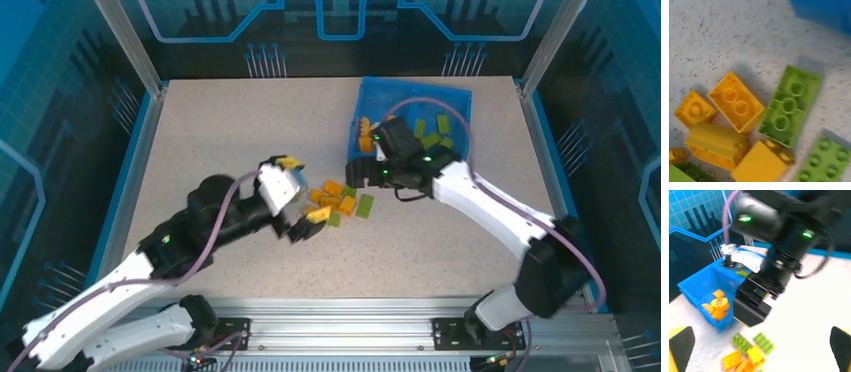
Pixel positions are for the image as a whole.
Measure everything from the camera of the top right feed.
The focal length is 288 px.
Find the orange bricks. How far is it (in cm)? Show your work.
Position in the image: (736, 102)
Opposite edges: (718, 83), (756, 125)
Span in pixels = √((756 - 718)² + (125 - 83)²) = 57 px
True span ≈ 5.1 cm
Distance from the camera = focal length × true span / span in pixels = 288 × 5.1 / 57 = 25.8 cm
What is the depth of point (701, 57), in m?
0.295
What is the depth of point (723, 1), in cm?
29.5
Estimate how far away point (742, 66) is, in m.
0.280
